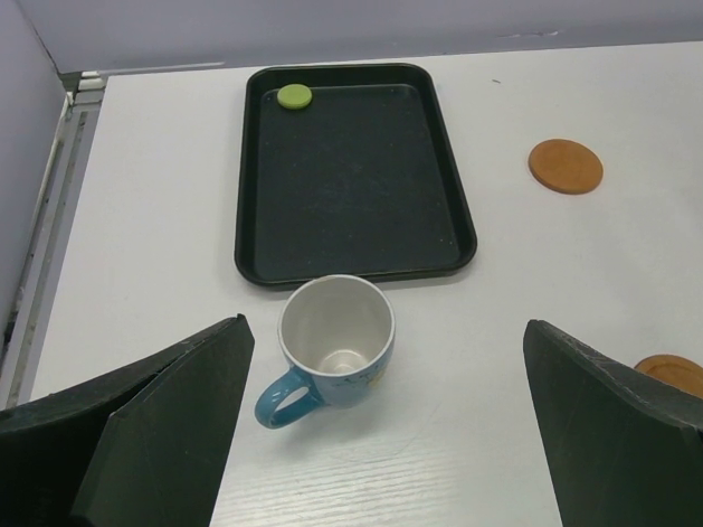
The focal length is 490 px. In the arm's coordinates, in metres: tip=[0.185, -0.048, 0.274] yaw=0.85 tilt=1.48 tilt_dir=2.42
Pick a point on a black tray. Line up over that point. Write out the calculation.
Black tray: at (353, 204)
Spot straight below the gripper: (383, 492)
Error right in the image ≈ -0.042 m
Error up in the image ≈ 0.297 m
Image right, in the arm's axes = (cos(yaw), sin(yaw)) = (cos(0.85), sin(0.85)) = (0.660, 0.751)
Image up, in the arm's axes = (-sin(yaw), cos(yaw)) = (-0.751, 0.660)
Move = error right × image right + error up × image up = -0.042 × (0.660, 0.751) + 0.297 × (-0.751, 0.660) = (-0.251, 0.164) m
Target = tip + move = (0.185, -0.048) + (-0.251, 0.164) = (-0.066, 0.116) m
Length of the move = √((-0.251)² + 0.164²) = 0.300 m
Already lined up (within 0.02 m)? 0.300 ≥ 0.02, so no
